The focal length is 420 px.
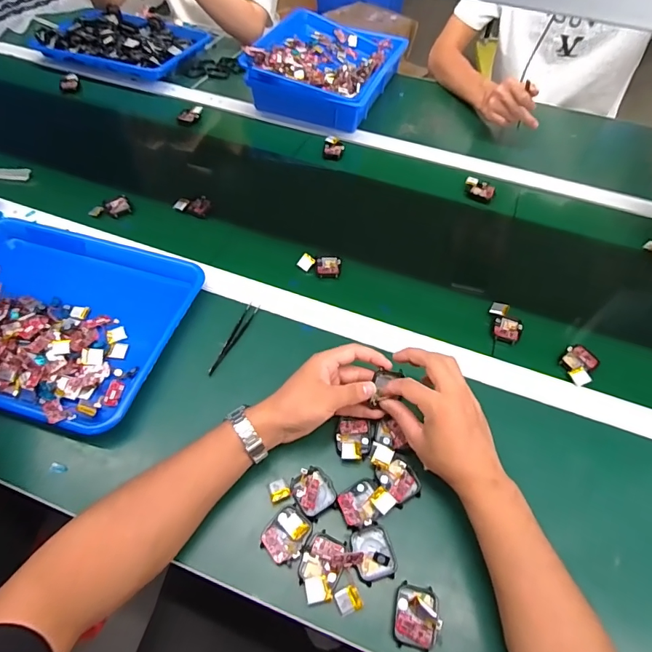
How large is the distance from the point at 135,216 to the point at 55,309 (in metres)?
0.206

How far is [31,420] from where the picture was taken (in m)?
0.430

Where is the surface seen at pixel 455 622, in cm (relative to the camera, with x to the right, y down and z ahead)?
(11.4, 26.1, 37.7)

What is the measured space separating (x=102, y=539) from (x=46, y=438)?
16.4 centimetres

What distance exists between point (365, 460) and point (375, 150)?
565 millimetres

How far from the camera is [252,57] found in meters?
0.790

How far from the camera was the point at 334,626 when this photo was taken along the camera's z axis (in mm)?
378

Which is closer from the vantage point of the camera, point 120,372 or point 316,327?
point 120,372

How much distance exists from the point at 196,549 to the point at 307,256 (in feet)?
1.258

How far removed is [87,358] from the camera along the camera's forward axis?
48.7 centimetres

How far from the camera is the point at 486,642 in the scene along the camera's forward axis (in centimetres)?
36.7

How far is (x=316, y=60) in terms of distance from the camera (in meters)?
0.873

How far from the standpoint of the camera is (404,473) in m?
0.444

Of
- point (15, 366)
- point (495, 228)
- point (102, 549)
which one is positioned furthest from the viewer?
point (495, 228)

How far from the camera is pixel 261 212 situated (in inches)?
54.96

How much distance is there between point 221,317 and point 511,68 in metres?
0.872

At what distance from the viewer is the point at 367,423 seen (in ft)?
1.553

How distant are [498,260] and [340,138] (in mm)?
649

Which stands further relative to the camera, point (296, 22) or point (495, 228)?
point (495, 228)

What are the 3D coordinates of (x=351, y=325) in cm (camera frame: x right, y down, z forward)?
(3.5, -0.1, 58.1)

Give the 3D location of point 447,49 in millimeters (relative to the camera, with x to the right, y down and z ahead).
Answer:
(264, -602, 911)

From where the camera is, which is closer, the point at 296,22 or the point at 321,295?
the point at 321,295

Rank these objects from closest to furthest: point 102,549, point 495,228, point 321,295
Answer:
point 102,549 → point 321,295 → point 495,228
